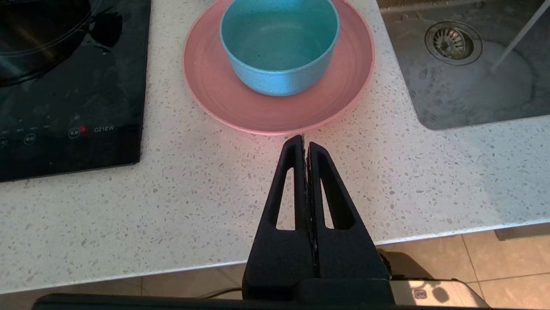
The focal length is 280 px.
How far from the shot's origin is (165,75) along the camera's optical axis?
30.9 cm

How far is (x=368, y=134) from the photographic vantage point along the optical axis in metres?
0.270

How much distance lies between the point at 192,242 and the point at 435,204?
0.715 feet

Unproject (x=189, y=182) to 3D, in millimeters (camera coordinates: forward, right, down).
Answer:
(265, -83, 22)

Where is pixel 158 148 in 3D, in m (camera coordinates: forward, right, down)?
(0.279, -0.119, -0.011)

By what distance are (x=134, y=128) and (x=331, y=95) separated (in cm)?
20.5

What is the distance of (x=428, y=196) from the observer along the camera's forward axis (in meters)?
0.247

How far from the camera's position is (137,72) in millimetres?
310

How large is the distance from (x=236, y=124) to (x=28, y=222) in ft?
0.722

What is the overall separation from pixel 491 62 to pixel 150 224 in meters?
0.385

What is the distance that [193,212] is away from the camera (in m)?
0.255

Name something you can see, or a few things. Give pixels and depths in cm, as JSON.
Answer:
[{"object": "salmon plate", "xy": [214, 86], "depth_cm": 28.0}]

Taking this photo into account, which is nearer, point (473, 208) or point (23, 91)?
point (473, 208)

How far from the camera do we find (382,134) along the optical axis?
27.0 centimetres

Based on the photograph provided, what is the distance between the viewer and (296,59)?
0.296 meters

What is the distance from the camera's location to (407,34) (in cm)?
31.3
